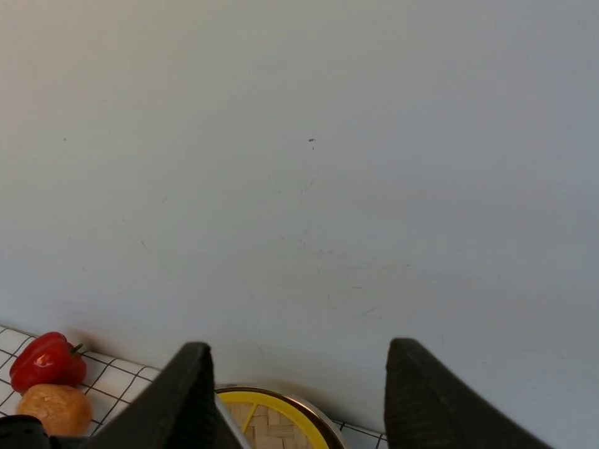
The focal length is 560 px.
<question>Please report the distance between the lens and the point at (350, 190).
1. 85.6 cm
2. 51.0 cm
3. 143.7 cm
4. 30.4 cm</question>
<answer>2</answer>
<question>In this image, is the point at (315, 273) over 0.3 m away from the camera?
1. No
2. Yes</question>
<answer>2</answer>
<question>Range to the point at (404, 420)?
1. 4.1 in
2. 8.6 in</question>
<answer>1</answer>
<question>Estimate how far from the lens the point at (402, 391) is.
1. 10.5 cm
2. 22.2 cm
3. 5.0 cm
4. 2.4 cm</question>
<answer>1</answer>
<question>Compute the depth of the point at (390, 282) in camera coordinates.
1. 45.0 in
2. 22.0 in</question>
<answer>2</answer>
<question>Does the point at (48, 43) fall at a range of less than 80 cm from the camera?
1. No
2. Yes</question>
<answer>2</answer>
